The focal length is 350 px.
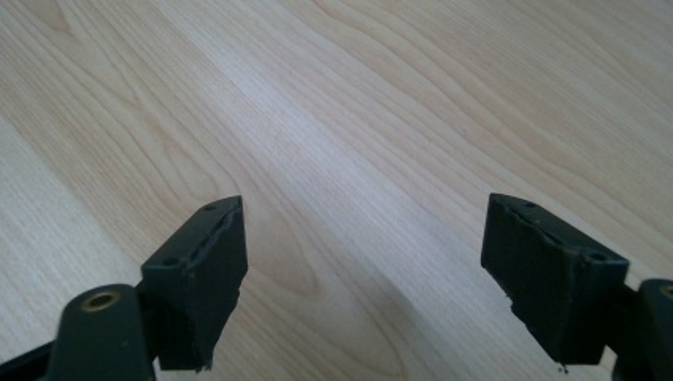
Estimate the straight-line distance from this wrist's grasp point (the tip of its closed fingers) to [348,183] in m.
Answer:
0.032

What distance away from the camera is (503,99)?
180 mm

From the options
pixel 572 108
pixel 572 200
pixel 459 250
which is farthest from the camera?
pixel 572 108

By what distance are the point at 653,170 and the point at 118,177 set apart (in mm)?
250

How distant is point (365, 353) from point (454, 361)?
1.26 inches

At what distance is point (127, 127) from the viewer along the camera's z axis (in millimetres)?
137

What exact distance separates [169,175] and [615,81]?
24.7cm

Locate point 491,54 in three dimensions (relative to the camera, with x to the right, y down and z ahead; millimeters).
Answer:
(88, -77, 194)

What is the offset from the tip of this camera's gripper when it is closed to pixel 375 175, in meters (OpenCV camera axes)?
(0.008, -0.013, 0.034)

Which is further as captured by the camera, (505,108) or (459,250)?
(505,108)

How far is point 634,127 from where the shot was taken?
0.188 metres

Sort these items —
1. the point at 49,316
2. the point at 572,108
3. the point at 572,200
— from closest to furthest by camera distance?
the point at 49,316 < the point at 572,200 < the point at 572,108

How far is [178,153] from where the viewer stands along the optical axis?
136 millimetres

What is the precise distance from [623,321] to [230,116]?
5.51 inches

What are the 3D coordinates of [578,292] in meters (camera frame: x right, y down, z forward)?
(0.045, 0.019, 0.063)

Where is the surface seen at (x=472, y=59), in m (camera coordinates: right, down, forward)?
(0.075, -0.072, 0.189)

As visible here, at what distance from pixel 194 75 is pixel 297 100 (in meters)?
0.047

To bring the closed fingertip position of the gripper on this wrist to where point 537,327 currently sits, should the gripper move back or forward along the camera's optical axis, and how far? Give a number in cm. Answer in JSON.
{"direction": "back", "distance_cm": 3.9}

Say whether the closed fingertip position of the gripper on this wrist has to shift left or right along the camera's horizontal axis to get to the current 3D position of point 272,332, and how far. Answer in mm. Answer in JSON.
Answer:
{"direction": "left", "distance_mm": 30}

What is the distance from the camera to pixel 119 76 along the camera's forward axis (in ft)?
0.479

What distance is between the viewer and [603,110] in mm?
190

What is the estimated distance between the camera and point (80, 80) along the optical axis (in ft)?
0.466

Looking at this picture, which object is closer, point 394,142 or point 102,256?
point 102,256

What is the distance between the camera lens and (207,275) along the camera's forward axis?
0.069m

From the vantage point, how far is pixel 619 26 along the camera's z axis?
0.230 meters

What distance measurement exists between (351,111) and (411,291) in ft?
0.271

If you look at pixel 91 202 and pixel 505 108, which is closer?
pixel 91 202
